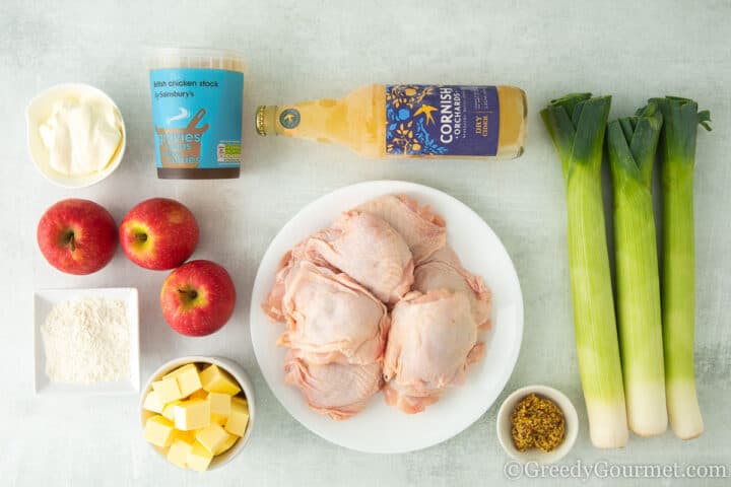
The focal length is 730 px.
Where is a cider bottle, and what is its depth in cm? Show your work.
Position in the image: (410, 121)
Edges: (256, 119), (524, 121)
Size in pixels = sqrt((524 - 256)**2 + (121 - 119)**2) = 268 px
Physical size ~ 24.5 cm
Depth = focal length * physical size / size in pixels = 730 * 24.5 / 268 = 66.7 cm
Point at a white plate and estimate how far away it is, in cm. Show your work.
Position in the image: (378, 414)
Edges: (374, 450), (433, 189)
Size in pixels = sqrt((433 - 374)**2 + (450 - 189)**2) = 268 px
Physical size ~ 25.5 cm
Depth = focal length * physical size / size in pixels = 730 * 25.5 / 268 = 69.5 cm
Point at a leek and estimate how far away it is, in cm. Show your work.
Position in the image: (590, 261)
Edges: (575, 96), (608, 446)
Size in pixels = sqrt((608 - 575)**2 + (446 - 96)**2) = 352 px
Physical size ~ 33.7 cm
Depth = focal length * physical size / size in pixels = 730 * 33.7 / 352 = 69.9 cm
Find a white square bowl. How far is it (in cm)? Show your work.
Position in the image: (40, 353)
Edges: (57, 289), (116, 393)
Size in pixels = sqrt((116 - 57)**2 + (393 - 289)**2) = 120 px
Physical size ~ 11.1 cm
Depth = focal length * physical size / size in pixels = 730 * 11.1 / 120 = 67.5 cm
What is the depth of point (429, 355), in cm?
64.4
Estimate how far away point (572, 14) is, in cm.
72.7
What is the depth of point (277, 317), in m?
0.685
